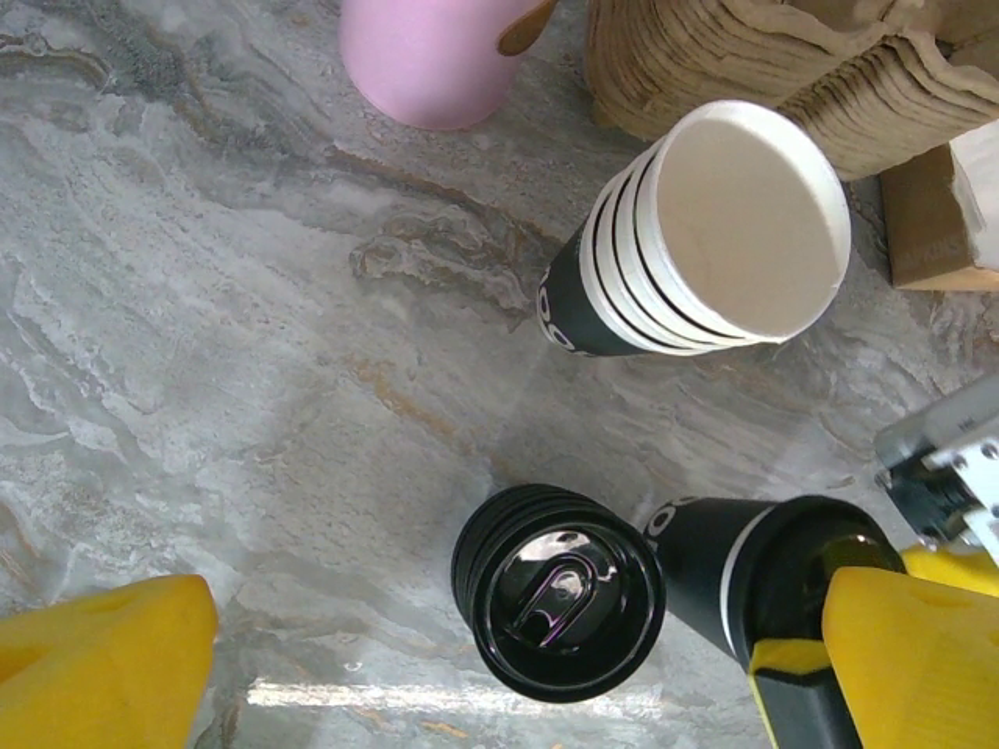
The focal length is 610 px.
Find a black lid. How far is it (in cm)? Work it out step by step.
Pixel: (559, 593)
Edge pixels: (510, 491), (609, 689)
Size in pixels = √((609 − 510)² + (689 − 491)²) = 221 px
True size ≈ 10.1 cm
Distance = focal length × true size / size in pixels = 610 × 10.1 / 221 = 27.9 cm
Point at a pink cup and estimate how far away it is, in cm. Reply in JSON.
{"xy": [422, 58], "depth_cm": 29.6}
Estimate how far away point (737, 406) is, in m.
0.396
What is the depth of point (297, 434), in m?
0.321
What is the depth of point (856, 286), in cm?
43.3
